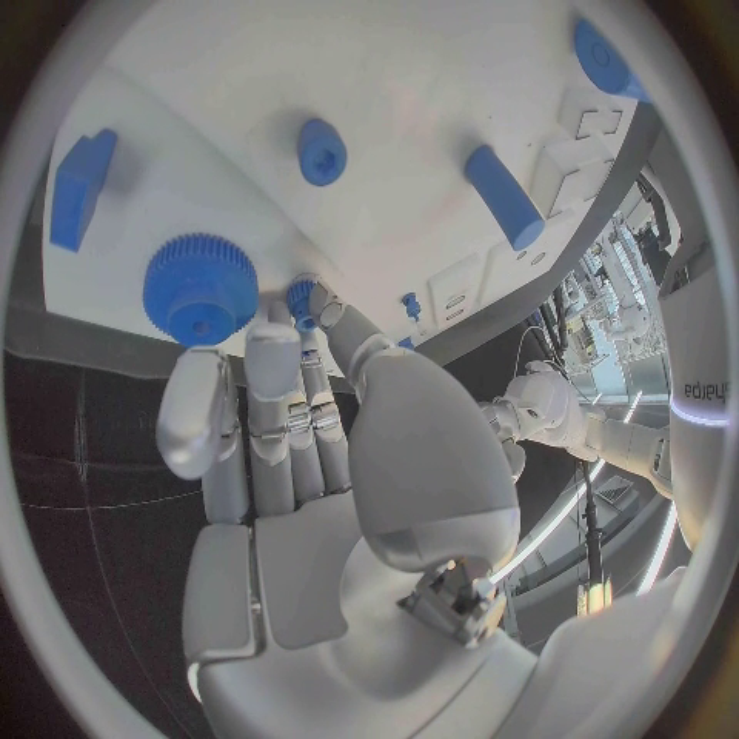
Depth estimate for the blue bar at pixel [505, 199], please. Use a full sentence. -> The photo places the blue bar at pixel [505, 199] at a depth of 0.059 m.
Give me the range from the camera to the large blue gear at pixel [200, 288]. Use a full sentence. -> The distance between the camera and the large blue gear at pixel [200, 288] comes out to 0.070 m.
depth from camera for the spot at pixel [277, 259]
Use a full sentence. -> In camera coordinates, the spot at pixel [277, 259] has a depth of 0.098 m.
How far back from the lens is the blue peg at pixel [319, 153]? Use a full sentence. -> The blue peg at pixel [319, 153] lies at roughly 0.041 m from the camera.
